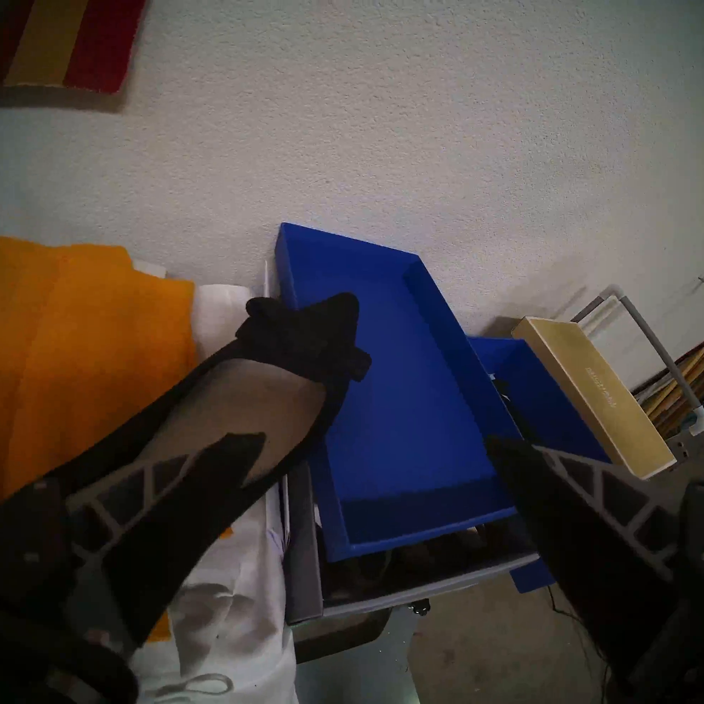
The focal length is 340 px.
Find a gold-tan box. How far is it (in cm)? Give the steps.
Position in the image: (597, 393)
Edge pixels: (535, 318), (657, 472)
Size in the image = sqrt((657 - 535)^2 + (472 - 318)^2) = 196 px
True size ≈ 28.1 cm
Depth = focal length * true size / size in the image = 340 * 28.1 / 196 = 48.7 cm
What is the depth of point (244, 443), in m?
0.10
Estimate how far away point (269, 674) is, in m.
0.19
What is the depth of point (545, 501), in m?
0.08
